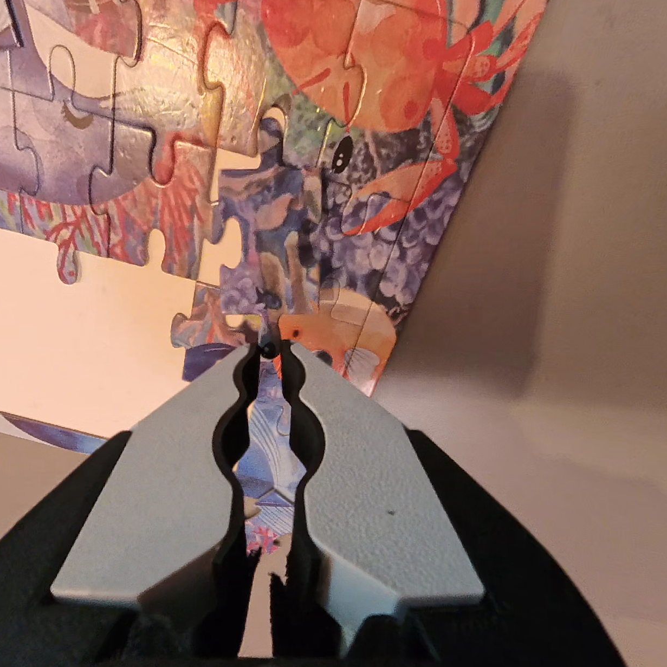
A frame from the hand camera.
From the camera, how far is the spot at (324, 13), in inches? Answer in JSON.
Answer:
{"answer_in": 5.5}
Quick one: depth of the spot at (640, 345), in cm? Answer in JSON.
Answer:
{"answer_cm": 18.4}
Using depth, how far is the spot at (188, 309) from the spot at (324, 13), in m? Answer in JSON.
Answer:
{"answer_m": 0.104}
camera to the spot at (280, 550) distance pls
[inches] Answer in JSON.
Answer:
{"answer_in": 9.1}
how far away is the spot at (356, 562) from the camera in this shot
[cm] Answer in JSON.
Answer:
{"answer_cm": 6.4}
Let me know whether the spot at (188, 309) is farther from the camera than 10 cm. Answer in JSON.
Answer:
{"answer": true}
